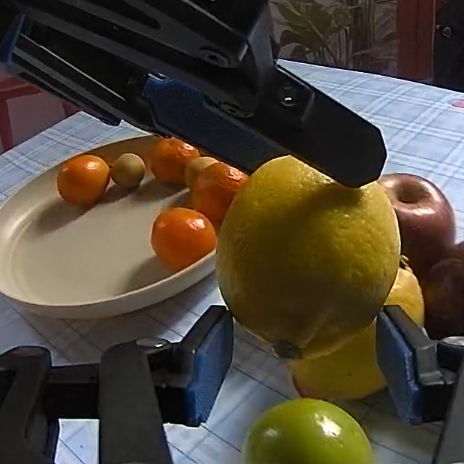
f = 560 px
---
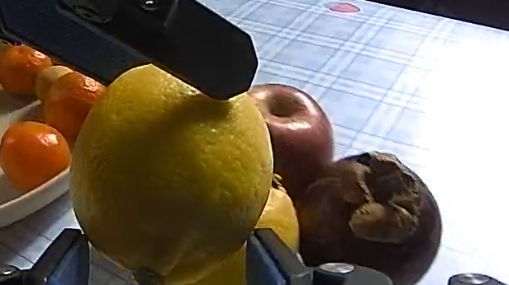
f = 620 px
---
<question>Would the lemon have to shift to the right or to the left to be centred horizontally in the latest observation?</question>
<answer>Right</answer>
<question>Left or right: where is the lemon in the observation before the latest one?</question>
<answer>Right</answer>
